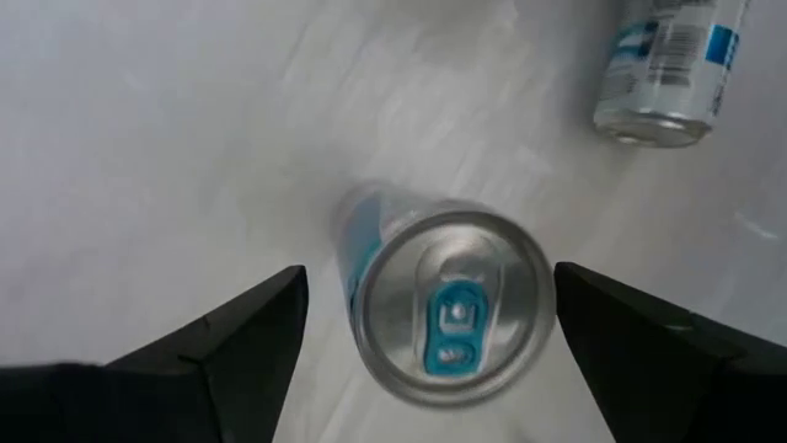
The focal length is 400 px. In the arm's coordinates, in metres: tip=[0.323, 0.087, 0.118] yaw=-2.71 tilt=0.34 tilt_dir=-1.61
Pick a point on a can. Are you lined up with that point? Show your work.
Can: pixel (679, 36)
Going straight down, the gripper lands at: (372, 241)
Gap right in the picture ≈ 0.141 m
Gap up in the picture ≈ 0.103 m
Picture right, in the arm's axes = (cos(yaw), sin(yaw)) = (cos(-2.71), sin(-2.71)) = (-0.908, -0.418)
Picture up, in the arm's axes = (-sin(yaw), cos(yaw)) = (0.418, -0.908)
Move = gap right * picture right + gap up * picture up = 0.141 * (-0.908, -0.418) + 0.103 * (0.418, -0.908) = (-0.085, -0.152) m
New position = tip + move = (0.323, 0.087) + (-0.085, -0.152) = (0.238, -0.065) m
Length of the move = sqrt((-0.085)^2 + (-0.152)^2) = 0.174 m
Lined up (within 0.02 m)? 0.174 >= 0.02, so no
